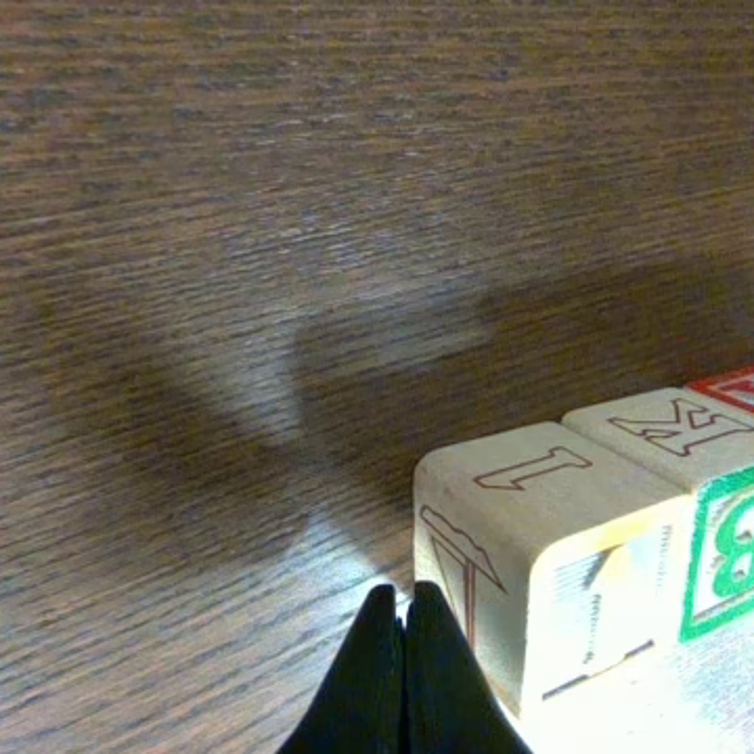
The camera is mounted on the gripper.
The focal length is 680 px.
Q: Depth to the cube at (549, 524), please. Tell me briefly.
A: The cube at (549, 524) sits about 9.1 cm away.
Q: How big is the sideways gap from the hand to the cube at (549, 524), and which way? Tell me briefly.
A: It comes to 1.9 cm right.
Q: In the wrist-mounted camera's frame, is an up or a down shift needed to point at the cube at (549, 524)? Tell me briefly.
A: Up, in its own frame.
